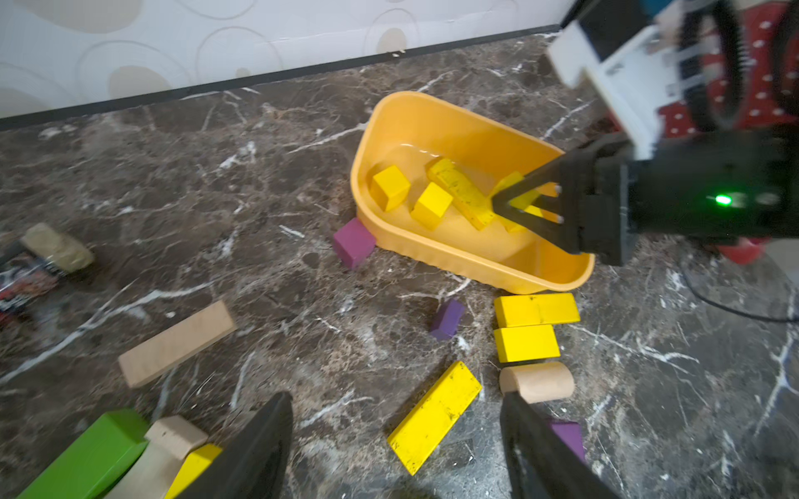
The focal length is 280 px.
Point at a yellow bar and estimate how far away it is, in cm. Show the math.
Location: (434, 416)
Endpoints: (418, 403), (450, 429)
Apparent size = √((450 - 418)² + (429 - 403)²) = 41 px
Real size ≈ 3.4 cm
Depth = focal length × real size / apparent size = 280 × 3.4 / 41 = 23.2 cm
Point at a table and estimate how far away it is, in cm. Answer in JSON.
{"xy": [216, 194], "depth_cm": 28.2}
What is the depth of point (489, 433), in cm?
25.6
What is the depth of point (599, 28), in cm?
16.0
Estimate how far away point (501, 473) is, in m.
0.246
